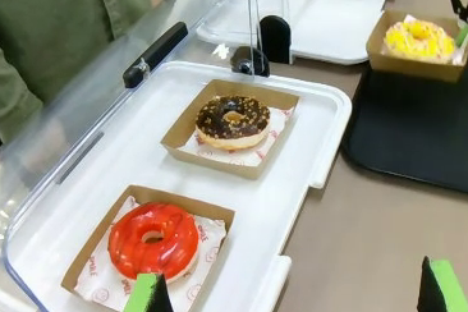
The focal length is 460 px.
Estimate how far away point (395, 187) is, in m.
0.523
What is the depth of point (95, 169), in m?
0.565
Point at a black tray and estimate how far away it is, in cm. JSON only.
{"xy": [466, 136], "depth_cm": 58.0}
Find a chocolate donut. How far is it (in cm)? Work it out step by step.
Location: (232, 123)
Opposite edges: (196, 122), (269, 122)
Size in pixels = 269 - 196 = 73 px
True size ≈ 9.3 cm
Depth = focal length × true size / size in pixels = 460 × 9.3 / 73 = 58.6 cm
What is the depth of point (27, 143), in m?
0.351
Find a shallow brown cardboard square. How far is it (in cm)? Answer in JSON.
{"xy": [275, 99], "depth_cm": 62.2}
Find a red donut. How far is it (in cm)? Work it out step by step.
Location: (155, 239)
Opposite edges: (110, 239), (197, 244)
Size in pixels = √((197 - 110)² + (244 - 239)²) = 87 px
True size ≈ 8.8 cm
Depth = focal length × true size / size in pixels = 460 × 8.8 / 87 = 46.5 cm
